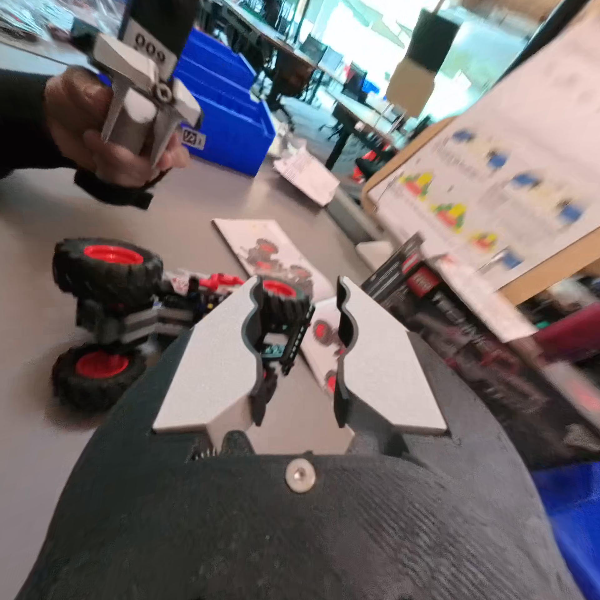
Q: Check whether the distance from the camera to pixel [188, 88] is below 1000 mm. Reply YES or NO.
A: YES
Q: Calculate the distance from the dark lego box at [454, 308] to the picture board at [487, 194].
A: 237 mm
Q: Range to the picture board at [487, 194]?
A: 410 mm
